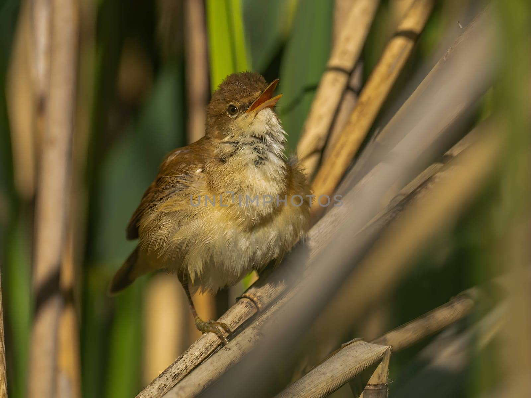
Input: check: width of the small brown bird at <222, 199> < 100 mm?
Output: Yes.
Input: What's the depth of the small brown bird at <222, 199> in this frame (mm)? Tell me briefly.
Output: Approximately 267 mm.
